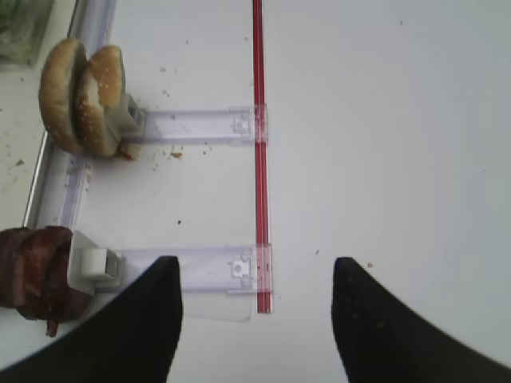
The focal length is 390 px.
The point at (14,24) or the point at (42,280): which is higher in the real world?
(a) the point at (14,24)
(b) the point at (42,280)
b
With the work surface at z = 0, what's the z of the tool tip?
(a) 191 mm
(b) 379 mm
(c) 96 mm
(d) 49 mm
a
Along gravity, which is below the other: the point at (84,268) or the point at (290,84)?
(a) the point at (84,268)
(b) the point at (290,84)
b
